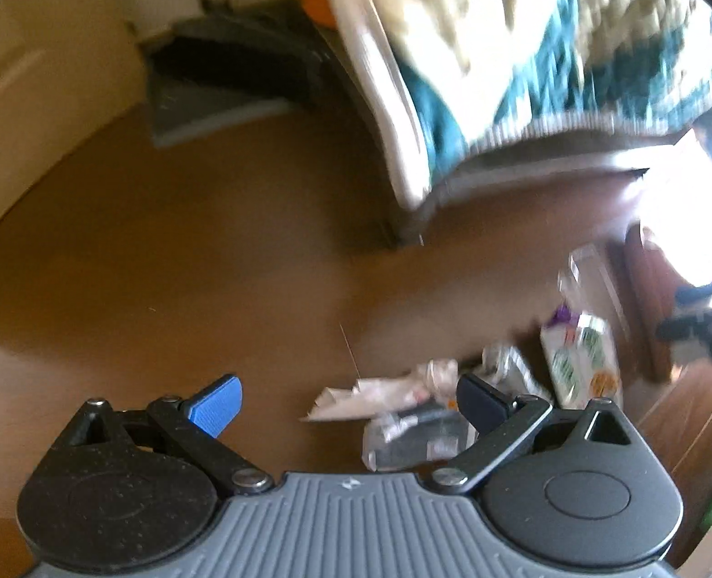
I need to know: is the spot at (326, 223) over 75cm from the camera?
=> no
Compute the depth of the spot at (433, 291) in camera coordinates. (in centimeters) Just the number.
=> 36.5
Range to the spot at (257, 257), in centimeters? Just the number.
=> 35.8
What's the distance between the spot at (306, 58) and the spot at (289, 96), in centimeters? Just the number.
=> 7.1
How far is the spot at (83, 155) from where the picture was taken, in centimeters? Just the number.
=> 37.6
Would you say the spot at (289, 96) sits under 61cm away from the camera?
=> yes
